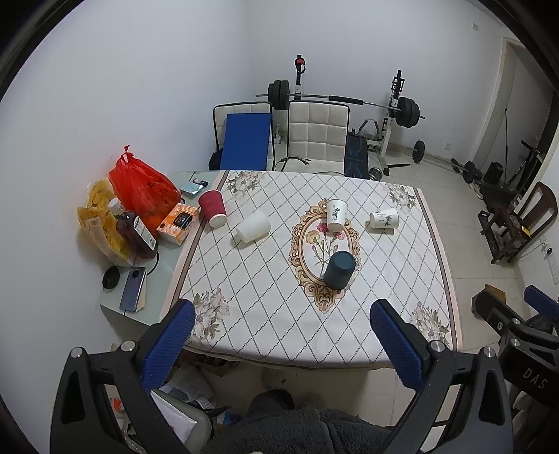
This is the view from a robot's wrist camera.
[request] If I crop a thin strip at a time from the left side, which of the bottle @ column 135, row 234 or the white printed cup @ column 384, row 218 stays in the picture longer?
[reply] the white printed cup
[request] Which way should the camera turn, left or right, for the red bag @ column 143, row 189 to leave the frame before whatever is at the centre of the current view does?
[reply] right
[request] Is the white printed cup @ column 384, row 218's pixel x-coordinate less than half the image width?
[reply] no
[request] Which half, top or bottom, does the orange box @ column 178, row 224 occupy after the frame is given a three-quarter turn anticlockwise?
[reply] top
[request] If the camera photo were rotated 180 degrees, which side of the phone would the plain white cup @ column 253, row 227 appear on: left or right?
[reply] left
[request] Would choosing the phone be an error if the request was for whichever of the phone and the plain white cup @ column 253, row 227 is further left in the image?
[reply] no
